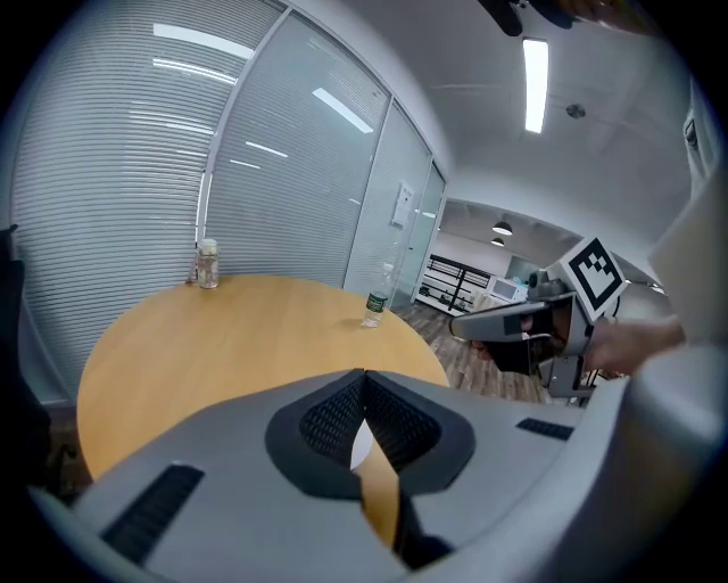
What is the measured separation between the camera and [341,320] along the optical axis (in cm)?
58.5

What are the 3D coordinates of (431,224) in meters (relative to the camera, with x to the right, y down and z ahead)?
(1.172, -1.147, 2.800)

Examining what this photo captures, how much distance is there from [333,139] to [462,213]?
15.422 feet

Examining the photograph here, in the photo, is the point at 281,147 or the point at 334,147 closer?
the point at 281,147

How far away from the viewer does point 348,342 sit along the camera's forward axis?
0.479 metres

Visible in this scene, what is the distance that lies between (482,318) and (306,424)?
17.2cm

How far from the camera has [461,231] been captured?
4.457 m

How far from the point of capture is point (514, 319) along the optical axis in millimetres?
130

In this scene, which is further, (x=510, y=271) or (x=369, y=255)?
(x=510, y=271)

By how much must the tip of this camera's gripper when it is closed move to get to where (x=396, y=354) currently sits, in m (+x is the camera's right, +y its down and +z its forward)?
(0.083, 0.134, 0.365)

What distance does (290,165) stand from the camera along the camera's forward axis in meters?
0.773

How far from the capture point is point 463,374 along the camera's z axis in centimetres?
152.2

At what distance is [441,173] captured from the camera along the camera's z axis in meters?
2.313

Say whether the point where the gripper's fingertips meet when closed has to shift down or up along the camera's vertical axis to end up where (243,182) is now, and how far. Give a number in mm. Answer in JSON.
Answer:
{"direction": "up", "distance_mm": 567}

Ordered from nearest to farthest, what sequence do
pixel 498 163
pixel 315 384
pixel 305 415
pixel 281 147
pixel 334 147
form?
pixel 305 415 → pixel 315 384 → pixel 281 147 → pixel 334 147 → pixel 498 163

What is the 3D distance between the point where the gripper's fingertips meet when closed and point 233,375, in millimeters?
328

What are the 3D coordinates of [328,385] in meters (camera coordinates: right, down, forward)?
(-0.020, 0.053, 0.087)

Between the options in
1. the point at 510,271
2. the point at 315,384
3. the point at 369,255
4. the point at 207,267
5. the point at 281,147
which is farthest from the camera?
the point at 510,271

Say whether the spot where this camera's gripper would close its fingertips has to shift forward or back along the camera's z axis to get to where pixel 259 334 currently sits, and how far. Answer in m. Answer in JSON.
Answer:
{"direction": "forward", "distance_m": 0.294}

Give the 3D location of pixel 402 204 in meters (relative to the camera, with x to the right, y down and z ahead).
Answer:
(0.413, -0.956, 1.773)

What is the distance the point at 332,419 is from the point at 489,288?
8.251ft

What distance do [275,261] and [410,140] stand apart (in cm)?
182.5

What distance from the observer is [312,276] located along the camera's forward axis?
1203 millimetres

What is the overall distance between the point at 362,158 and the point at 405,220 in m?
0.998

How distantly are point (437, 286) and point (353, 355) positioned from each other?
3367 millimetres

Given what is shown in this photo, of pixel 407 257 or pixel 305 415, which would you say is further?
pixel 407 257

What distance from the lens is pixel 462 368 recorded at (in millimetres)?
1607
